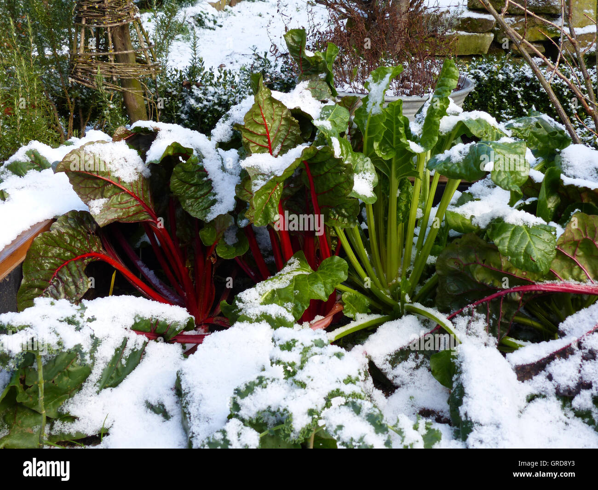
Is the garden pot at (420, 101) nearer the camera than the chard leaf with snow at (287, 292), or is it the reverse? the chard leaf with snow
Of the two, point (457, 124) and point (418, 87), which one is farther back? point (418, 87)
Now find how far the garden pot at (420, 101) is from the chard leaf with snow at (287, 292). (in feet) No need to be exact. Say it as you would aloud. four feet
